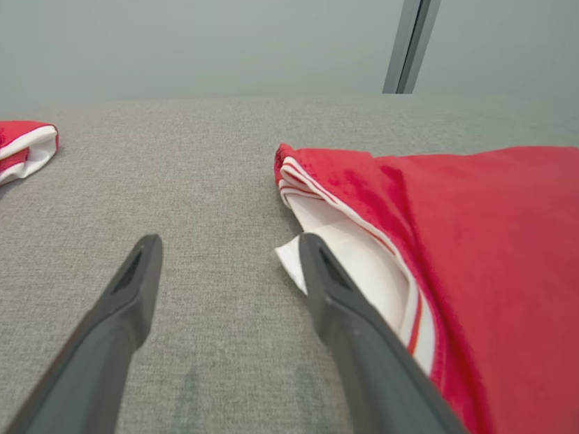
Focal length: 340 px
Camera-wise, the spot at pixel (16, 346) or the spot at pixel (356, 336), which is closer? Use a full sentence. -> Weighing the spot at pixel (16, 346) against the spot at pixel (356, 336) for camera distance, the nearer is the spot at pixel (356, 336).
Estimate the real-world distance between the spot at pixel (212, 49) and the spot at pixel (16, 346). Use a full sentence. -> A string stretched from the spot at pixel (212, 49) to the spot at pixel (16, 346) would measure 60.4 centimetres.
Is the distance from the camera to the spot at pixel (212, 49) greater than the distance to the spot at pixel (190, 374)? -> Yes
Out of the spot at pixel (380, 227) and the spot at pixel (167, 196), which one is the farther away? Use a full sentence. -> Comparing how far the spot at pixel (380, 227) and the spot at pixel (167, 196) are from the camera, the farther is the spot at pixel (167, 196).
